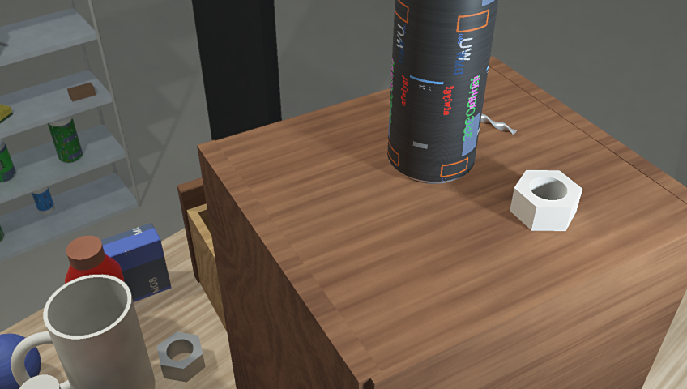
What distance separates point (164,305) from the camera in m? Tell me briefly.
Answer: Its depth is about 0.719 m.
What distance separates the nut located at (542,209) from the camera in m? Tell me briefly.
Answer: Its depth is about 0.377 m.
What distance separates point (186,223) from the camera in m? Tell me briefly.
Answer: Its depth is about 0.672 m.
What distance separates the mug located at (96,352) from the camera in m? Tell me briefly.
Answer: Its depth is about 0.556 m.
What distance separates point (369,153) from the camera in m? Tell me briefly.
Answer: Its depth is about 0.441 m.
What distance separates point (6,104) from the camera in m? Tell me briefly.
Answer: Its depth is about 1.987 m.
